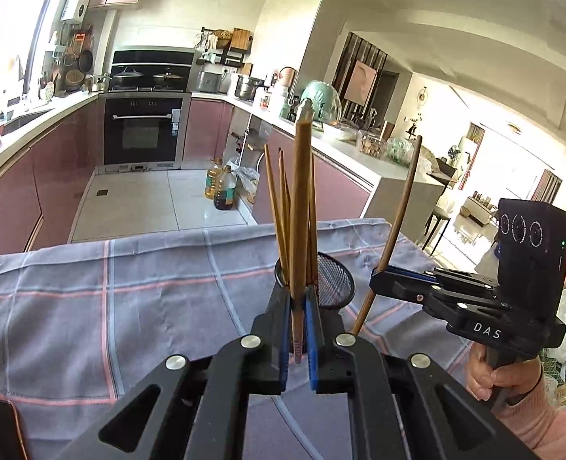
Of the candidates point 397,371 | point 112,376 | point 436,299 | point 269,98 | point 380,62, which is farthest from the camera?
point 380,62

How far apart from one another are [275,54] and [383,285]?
2.34m

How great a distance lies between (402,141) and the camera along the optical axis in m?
1.07

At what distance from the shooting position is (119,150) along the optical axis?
183.1cm

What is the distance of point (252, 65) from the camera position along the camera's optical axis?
2224 mm

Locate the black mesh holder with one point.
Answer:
(333,282)

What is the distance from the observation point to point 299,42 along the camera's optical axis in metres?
1.51

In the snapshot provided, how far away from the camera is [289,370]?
0.25 m

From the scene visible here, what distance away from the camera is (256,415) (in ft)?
0.63

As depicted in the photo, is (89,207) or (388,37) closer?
(89,207)

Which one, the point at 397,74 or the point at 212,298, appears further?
the point at 397,74

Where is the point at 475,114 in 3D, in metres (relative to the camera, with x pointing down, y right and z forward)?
(-2.849, 4.633, 4.021)

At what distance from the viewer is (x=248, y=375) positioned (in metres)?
0.07

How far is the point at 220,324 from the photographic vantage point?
27.7 centimetres

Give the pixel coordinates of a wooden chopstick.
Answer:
(301,213)

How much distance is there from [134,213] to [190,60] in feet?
5.59

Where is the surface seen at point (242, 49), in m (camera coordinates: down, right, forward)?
(-2.052, -0.495, 2.193)

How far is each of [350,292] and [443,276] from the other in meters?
0.10

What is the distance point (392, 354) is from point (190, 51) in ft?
9.38

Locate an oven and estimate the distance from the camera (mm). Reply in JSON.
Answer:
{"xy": [143, 134], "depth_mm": 1878}
